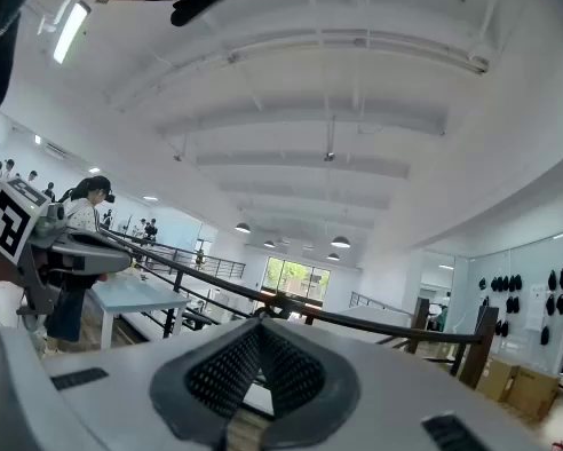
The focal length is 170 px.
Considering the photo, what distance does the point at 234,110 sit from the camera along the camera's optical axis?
2.663m

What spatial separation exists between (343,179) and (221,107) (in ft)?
10.083

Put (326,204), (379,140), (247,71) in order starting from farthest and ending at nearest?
(326,204) > (379,140) > (247,71)

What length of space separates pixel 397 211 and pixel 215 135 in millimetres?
4483

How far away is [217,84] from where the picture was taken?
6.952ft

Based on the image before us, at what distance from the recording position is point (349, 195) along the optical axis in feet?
15.427

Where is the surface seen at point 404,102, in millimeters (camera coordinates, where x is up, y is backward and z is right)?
(1702, -1894, 1735)

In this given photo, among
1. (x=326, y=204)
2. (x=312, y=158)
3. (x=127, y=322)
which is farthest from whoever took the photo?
(x=326, y=204)

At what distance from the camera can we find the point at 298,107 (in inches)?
96.58

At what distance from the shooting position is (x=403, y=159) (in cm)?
298.2

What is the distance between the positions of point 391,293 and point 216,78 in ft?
17.583

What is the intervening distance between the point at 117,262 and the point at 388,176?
13.970ft

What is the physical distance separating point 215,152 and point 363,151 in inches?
135.58

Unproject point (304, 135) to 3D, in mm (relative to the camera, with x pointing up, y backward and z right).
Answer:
(1713, -3127, 467)

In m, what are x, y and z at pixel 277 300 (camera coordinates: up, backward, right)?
(-0.566, -1.248, -0.024)

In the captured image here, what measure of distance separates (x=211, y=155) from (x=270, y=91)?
270.9cm

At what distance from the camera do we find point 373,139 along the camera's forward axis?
2.751 metres

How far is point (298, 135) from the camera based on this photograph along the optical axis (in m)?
3.153

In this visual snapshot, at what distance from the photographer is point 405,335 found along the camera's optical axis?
3.422 ft

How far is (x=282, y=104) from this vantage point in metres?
2.454

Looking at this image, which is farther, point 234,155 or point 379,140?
point 234,155

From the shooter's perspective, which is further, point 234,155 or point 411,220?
point 234,155
